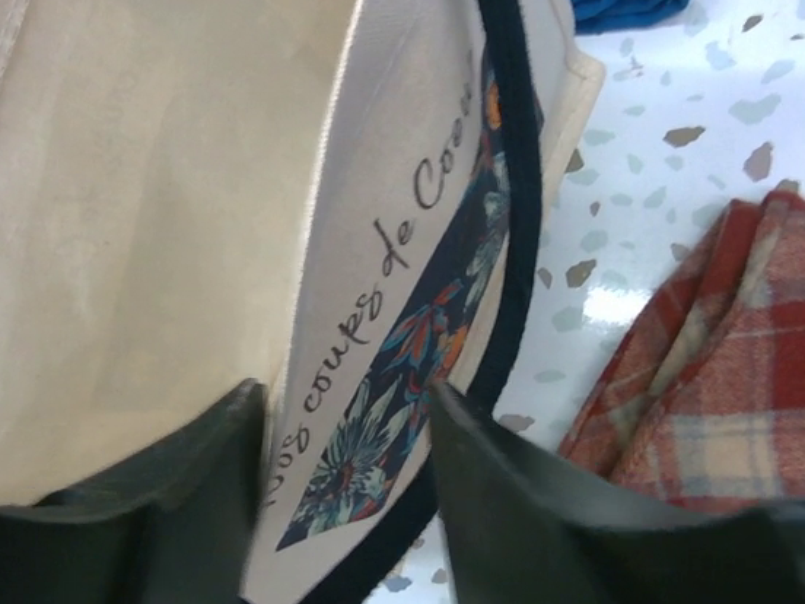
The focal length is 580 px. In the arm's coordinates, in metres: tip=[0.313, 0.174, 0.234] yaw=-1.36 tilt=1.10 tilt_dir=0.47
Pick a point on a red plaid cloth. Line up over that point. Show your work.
Red plaid cloth: pixel (690, 422)
Spot straight below the gripper: (516, 406)
Error right in the picture ≈ 0.089 m
Error up in the picture ≈ -0.009 m
Picture right, in the arm's axes = (cos(yaw), sin(yaw)) = (cos(-1.36), sin(-1.36)) = (0.209, -0.978)
Picture up, in the arm's axes = (-sin(yaw), cos(yaw)) = (0.978, 0.209)
Move = error right × picture right + error up × picture up = 0.089 × (0.209, -0.978) + (-0.009) × (0.978, 0.209) = (0.010, -0.089) m
Goal = tip + move = (0.313, 0.174) + (0.010, -0.089) = (0.323, 0.085) m
Distance to move = √(0.010² + (-0.089)²) = 0.090 m
Lined up already (within 0.02 m)? 0.090 ≥ 0.02, so no
